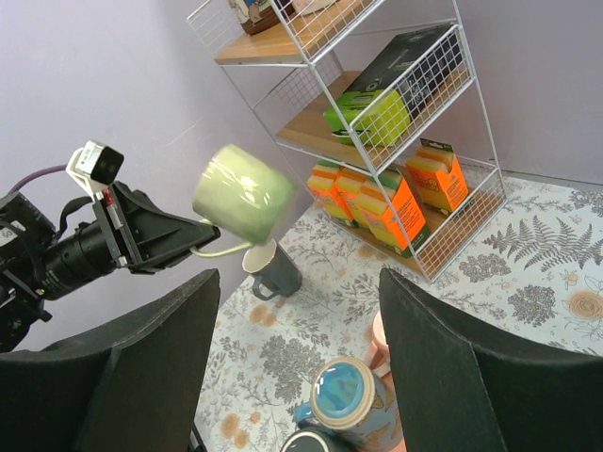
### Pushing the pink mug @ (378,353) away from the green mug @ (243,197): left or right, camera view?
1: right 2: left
1

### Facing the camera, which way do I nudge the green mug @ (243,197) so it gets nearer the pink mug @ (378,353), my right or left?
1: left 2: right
1

